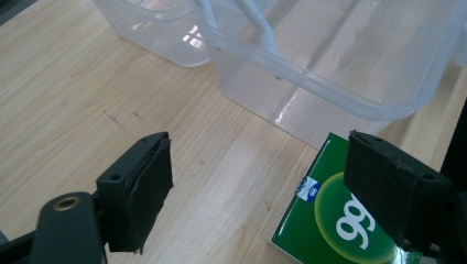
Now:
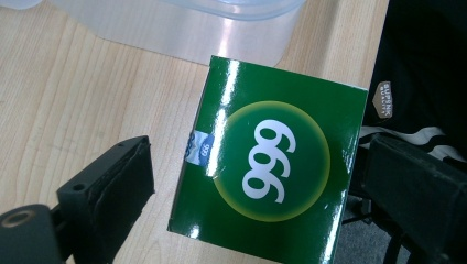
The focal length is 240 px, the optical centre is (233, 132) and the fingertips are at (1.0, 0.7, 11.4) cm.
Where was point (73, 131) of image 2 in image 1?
[182, 153]
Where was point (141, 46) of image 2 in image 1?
[252, 110]
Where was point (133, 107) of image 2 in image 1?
[234, 150]
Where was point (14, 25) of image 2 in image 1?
[170, 74]
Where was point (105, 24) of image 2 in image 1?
[232, 88]
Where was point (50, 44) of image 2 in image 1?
[188, 91]
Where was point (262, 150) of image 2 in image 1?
[355, 205]
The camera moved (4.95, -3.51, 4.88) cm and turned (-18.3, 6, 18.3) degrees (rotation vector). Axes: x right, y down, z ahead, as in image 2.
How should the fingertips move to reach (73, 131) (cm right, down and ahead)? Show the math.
In image 1: (182, 153)
Lens distortion: small
Corrected for the turn = (182, 153) rotated by (18.3, -6, -18.3) degrees = (152, 96)
Disparity in x = 152 - 73 = 79 px
Pixels from centre = 152 - 233 = -81 px
Depth = (focal length * move right - pixels from centre * move ahead) / disparity = (240 * 4.95 - (-81) * 4.88) / 79 = (1188 - (-395.28)) / 79 = 1583.28 / 79 = 20.0 cm
Right of the camera: about -13.5 cm
Down from the camera: about -0.1 cm
Offset = (right, down, depth) - fingertips = (-13.5, -0.1, 20.0) - (1.0, 0.7, 11.4) = (-14.5, -0.8, 8.6) cm
Between the fingers? no
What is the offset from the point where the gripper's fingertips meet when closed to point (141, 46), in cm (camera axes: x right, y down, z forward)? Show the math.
In image 1: (252, 110)
Lens distortion: small
Corrected for the turn = (252, 110) rotated by (18.3, -6, -18.3) degrees = (206, 28)
Disparity in x = 206 - 141 = 65 px
Pixels from centre = 206 - 233 = -27 px
Depth = (focal length * move right - pixels from centre * move ahead) / disparity = (240 * 4.95 - (-27) * 4.88) / 65 = (1188 - (-131.76)) / 65 = 1319.76 / 65 = 20.3 cm
Right of the camera = (x - centre x) * depth / focal length = (141 - 233) * 20.3 / 240 = -7.8 cm
Down from the camera = (y - centre y) * depth / focal length = (46 - 132) * 20.3 / 240 = -7.3 cm
Offset = (right, down, depth) - fingertips = (-7.8, -7.3, 20.3) - (1.0, 0.7, 11.4) = (-8.8, -8.0, 8.9) cm
Between the fingers? no
